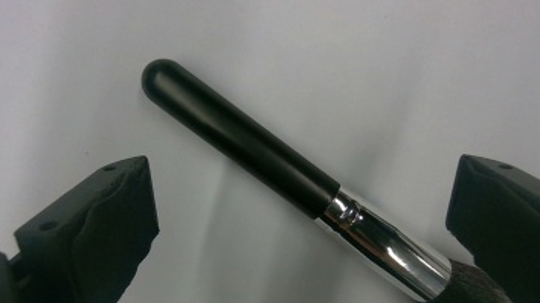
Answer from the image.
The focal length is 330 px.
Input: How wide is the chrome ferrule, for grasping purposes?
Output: Around 16 mm
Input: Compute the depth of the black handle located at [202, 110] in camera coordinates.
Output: Around 114 mm
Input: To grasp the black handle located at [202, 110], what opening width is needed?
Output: Around 16 mm
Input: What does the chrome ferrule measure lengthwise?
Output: Around 52 mm
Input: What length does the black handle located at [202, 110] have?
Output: Around 78 mm
